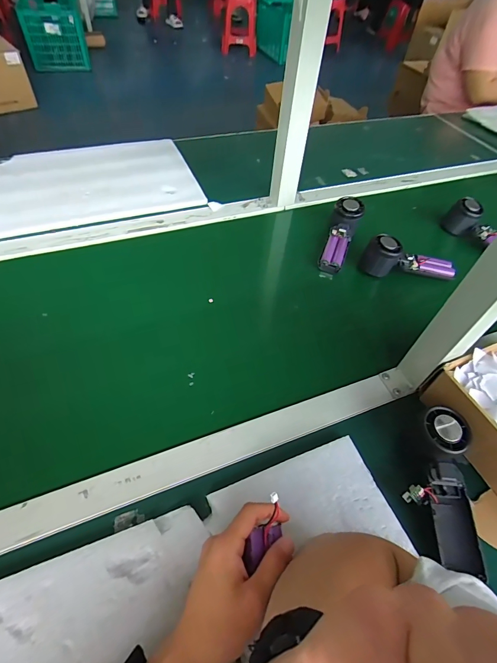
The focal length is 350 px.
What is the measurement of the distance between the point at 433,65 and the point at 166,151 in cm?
128.4

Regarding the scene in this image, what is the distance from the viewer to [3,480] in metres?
0.657

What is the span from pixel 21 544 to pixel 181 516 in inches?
6.06

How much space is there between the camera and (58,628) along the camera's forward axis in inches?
11.77

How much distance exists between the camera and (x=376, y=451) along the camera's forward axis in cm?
41.6

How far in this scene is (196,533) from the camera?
1.149 ft

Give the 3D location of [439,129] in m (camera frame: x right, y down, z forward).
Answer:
(0.590, -0.623, 1.087)

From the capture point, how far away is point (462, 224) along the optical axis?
0.695 meters

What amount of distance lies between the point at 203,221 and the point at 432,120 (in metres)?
0.870

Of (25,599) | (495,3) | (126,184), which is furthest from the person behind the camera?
(495,3)

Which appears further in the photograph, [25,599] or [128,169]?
[128,169]

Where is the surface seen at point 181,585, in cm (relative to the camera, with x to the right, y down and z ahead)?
(-6.2, 23.5, 32.5)

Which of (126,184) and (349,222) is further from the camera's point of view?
(126,184)

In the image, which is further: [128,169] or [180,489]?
[128,169]

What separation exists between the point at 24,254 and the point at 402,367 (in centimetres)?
61.8

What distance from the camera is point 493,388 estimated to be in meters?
0.405

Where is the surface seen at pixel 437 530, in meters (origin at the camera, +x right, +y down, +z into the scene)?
(0.193, 0.203, 0.358)

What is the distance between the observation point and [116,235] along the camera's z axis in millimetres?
623

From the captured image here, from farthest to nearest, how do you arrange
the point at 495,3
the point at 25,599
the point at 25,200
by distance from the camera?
1. the point at 495,3
2. the point at 25,200
3. the point at 25,599

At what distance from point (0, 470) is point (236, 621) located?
24.05 inches

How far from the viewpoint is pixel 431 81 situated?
4.691ft

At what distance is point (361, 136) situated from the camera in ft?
3.241

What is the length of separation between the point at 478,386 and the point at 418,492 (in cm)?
14.5
